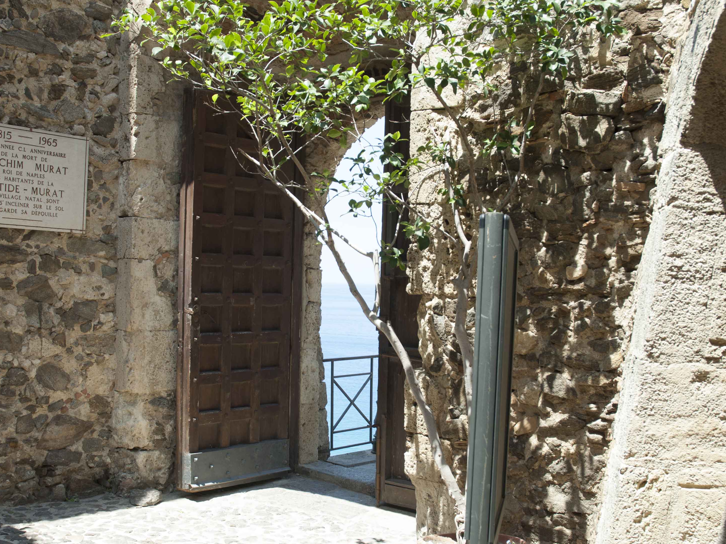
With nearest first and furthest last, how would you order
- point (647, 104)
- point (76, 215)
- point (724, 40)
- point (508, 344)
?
point (724, 40) < point (508, 344) < point (647, 104) < point (76, 215)

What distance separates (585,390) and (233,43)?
2.06 metres

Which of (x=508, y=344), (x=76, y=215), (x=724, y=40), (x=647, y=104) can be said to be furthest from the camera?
(x=76, y=215)

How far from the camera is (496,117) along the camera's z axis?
3016mm

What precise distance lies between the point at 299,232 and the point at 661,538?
3.78m

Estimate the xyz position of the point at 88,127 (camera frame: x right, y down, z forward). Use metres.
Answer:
(-1.74, -0.92, 4.45)

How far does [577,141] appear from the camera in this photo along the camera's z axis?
9.07ft

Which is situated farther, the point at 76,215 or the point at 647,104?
the point at 76,215

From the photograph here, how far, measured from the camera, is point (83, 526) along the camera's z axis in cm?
385

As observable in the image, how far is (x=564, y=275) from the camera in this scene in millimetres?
2804

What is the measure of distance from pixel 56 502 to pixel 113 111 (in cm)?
248

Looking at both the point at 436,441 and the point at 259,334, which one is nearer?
the point at 436,441

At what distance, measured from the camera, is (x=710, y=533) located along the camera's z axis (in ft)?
5.80

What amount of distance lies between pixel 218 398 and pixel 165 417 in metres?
0.36

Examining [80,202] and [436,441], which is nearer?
[436,441]

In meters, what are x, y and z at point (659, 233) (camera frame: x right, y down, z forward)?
(0.76, -0.10, 1.81)

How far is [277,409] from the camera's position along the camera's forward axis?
505cm

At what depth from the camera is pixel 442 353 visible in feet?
10.5

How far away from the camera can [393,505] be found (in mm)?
4376

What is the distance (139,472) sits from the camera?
175 inches

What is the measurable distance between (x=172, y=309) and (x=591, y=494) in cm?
292

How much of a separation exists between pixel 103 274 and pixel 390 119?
2.11 meters

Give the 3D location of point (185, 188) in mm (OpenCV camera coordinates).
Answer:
(-1171, -547, 4605)
